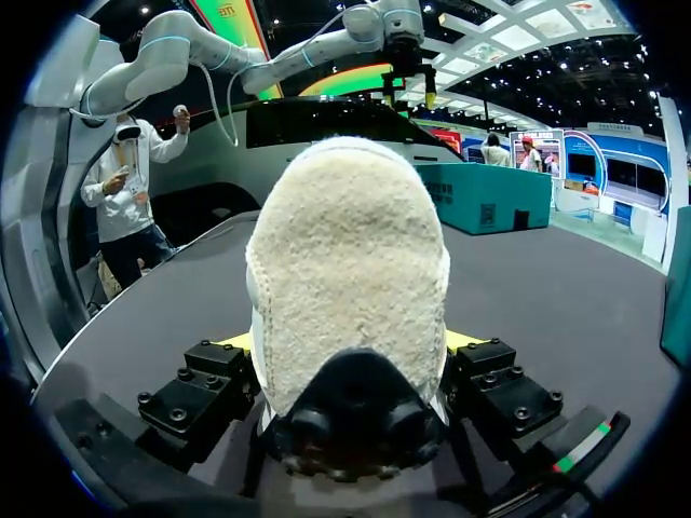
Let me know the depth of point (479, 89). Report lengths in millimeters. 4514 millimeters
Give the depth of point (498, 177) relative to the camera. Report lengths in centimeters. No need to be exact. 37 centimeters
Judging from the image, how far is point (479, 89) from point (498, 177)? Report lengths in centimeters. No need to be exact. 689 centimeters
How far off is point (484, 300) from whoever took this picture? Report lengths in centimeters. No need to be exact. 19 centimeters
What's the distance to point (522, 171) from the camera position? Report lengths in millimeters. 375 millimeters
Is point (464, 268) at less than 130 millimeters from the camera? No
